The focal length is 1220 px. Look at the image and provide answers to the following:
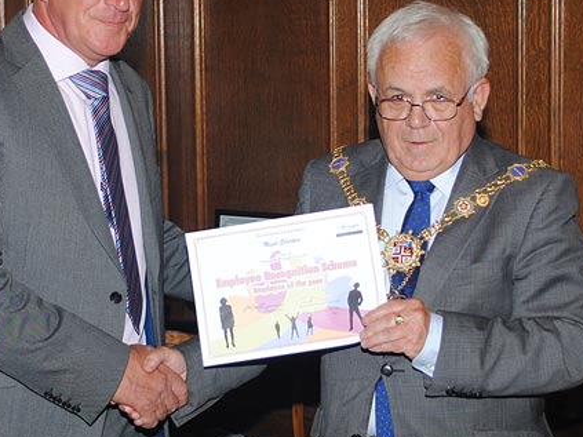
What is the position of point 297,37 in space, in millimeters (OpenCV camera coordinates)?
(22, -729, 4912)

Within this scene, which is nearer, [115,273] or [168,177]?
[115,273]

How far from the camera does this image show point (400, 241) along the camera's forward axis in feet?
7.91

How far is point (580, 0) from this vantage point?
4.29 metres

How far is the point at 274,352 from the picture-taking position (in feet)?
7.87

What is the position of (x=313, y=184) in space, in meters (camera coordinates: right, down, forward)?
(0.05, -0.07, 2.55)

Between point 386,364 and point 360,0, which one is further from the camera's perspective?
point 360,0

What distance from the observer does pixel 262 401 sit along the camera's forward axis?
5.09m

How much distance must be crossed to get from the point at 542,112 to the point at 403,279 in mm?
2161

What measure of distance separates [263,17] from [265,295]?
9.10 feet

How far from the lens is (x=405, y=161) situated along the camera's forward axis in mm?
2415

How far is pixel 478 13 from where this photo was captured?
4496 millimetres

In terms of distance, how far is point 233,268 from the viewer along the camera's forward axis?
240 cm

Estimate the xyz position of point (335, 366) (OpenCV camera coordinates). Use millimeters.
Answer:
(86, 291, 2427)

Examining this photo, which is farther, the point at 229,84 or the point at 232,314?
the point at 229,84

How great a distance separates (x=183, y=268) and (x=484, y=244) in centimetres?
87

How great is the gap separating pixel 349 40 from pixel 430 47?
2.44 m

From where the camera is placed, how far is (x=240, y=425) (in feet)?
16.8

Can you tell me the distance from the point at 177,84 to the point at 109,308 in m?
2.78

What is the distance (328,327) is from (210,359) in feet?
0.80

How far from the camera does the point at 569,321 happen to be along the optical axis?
90.4 inches
